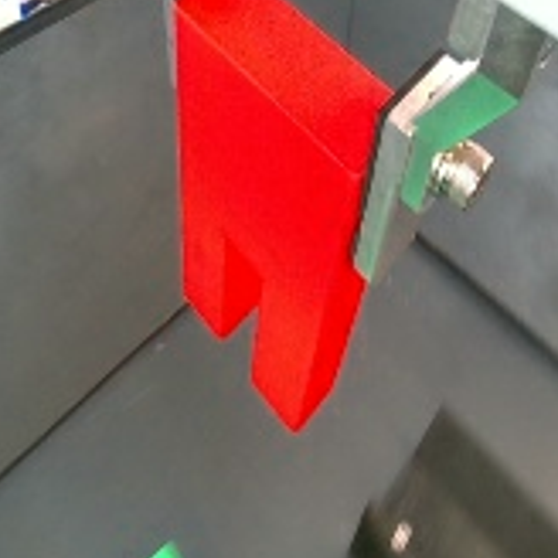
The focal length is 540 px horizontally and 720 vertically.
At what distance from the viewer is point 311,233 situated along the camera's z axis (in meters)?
0.138

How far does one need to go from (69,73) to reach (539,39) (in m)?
0.400

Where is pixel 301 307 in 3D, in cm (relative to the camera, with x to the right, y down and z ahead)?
(0.6, 0.6, 15.8)

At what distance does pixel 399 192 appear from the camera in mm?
115

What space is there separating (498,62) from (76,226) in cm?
38.6

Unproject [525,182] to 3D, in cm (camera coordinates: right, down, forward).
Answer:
(22.1, -6.6, 48.7)

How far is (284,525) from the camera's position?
15.84 inches

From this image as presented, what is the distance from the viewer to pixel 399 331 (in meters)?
0.488

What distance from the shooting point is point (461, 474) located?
1.336 ft

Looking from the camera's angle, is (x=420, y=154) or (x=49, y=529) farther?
(x=49, y=529)

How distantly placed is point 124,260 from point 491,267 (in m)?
0.330

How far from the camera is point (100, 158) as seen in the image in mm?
431

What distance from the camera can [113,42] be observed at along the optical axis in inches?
17.07

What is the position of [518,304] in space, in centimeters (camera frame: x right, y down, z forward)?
(21.4, 1.7, 48.7)

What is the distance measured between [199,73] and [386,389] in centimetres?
35.3

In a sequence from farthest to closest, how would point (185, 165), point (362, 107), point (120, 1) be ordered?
1. point (120, 1)
2. point (185, 165)
3. point (362, 107)

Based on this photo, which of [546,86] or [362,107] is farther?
[546,86]

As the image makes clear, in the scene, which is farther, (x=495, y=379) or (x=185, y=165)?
(x=495, y=379)

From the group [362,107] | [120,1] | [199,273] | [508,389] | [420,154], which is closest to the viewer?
[420,154]

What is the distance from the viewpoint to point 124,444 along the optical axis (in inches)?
16.65

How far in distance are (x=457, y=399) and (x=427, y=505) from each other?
0.268 ft

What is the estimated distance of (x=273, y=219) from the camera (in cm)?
14.9

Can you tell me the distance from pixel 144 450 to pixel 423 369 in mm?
241
